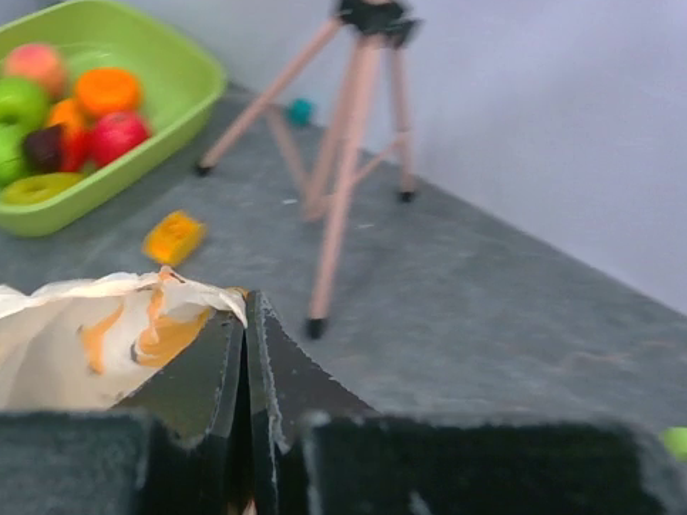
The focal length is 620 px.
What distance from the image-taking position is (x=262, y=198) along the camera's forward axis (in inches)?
29.67

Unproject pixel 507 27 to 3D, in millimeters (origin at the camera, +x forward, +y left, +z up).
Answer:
(668, -169, 243)

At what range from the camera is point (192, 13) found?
0.83m

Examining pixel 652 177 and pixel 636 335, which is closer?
pixel 652 177

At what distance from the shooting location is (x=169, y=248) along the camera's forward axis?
2.079 feet

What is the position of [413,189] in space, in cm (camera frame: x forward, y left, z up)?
(82.6, -8.8, 8.9)

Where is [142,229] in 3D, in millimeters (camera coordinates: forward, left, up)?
(681, 231, 32)

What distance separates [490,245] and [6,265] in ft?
1.87

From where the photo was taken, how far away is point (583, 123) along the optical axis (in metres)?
0.70

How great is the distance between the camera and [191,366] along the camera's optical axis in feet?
0.31

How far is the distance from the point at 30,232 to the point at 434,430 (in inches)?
26.38

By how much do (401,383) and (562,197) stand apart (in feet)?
1.02

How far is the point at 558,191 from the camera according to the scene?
2.536 feet

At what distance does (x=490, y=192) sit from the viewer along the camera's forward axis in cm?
81.7

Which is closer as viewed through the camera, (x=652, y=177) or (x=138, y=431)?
(x=138, y=431)

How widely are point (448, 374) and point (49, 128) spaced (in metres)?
0.51

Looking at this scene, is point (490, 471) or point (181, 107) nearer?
point (490, 471)

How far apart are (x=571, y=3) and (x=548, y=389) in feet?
1.29

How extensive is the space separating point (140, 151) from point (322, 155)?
0.651 feet

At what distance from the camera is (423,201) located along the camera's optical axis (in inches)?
32.11

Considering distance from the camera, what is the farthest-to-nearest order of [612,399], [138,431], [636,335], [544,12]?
[636,335] → [612,399] → [544,12] → [138,431]

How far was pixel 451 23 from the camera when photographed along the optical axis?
0.69 m

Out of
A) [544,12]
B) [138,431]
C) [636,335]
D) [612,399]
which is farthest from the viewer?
[636,335]
